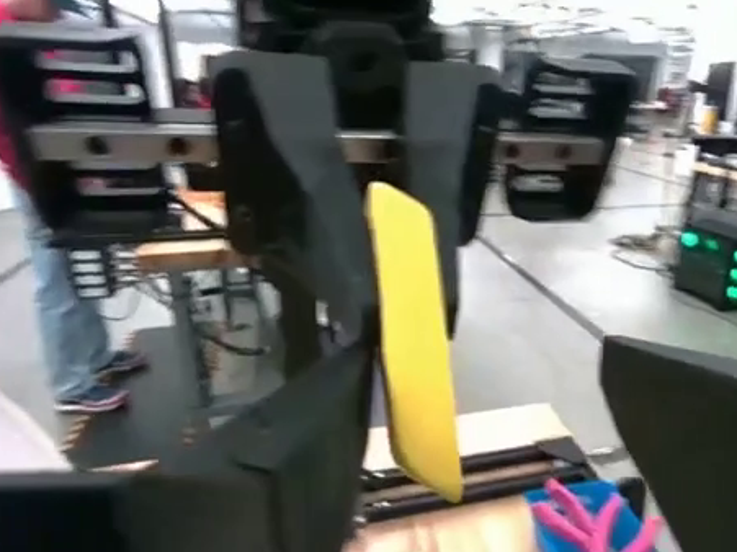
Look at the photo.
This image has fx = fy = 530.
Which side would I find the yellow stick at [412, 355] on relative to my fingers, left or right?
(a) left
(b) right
(a) left
